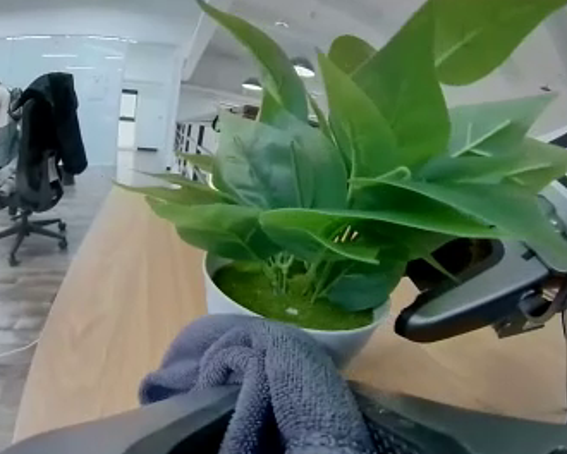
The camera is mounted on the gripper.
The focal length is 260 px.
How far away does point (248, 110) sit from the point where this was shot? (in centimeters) 82.4 centimeters
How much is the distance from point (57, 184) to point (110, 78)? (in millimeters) 3599 millimeters
